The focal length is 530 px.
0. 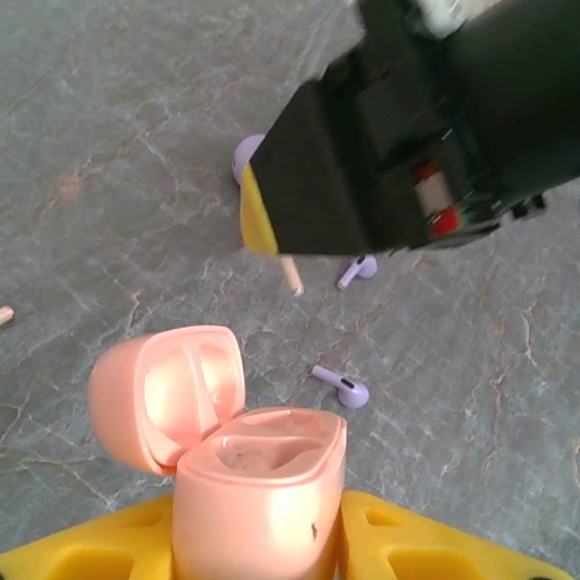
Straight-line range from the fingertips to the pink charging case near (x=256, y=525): 32 mm.
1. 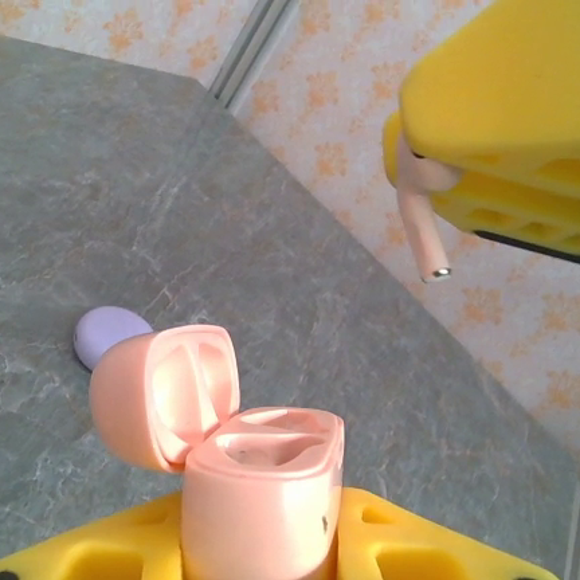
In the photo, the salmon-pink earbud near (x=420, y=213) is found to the right of the gripper.
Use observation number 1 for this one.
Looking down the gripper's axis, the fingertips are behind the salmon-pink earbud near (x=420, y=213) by 38 mm.
